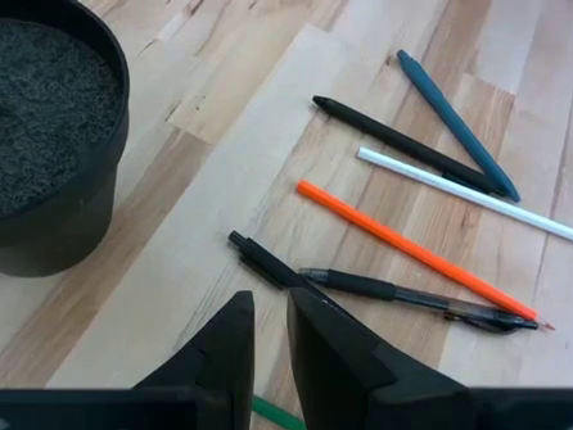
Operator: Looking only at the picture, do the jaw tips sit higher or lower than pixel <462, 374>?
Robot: higher
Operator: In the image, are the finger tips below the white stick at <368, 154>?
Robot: yes
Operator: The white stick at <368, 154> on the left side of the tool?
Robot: no
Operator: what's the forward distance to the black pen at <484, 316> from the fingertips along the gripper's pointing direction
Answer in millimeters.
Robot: 112 mm
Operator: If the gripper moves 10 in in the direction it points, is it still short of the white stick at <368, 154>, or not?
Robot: no
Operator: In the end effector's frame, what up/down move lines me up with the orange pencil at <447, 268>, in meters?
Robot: down: 0.050 m
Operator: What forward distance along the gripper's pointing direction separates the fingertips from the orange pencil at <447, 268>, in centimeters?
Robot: 13.4 cm
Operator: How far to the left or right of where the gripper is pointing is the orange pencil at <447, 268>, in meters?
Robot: right: 0.122 m
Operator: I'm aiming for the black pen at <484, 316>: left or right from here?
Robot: right
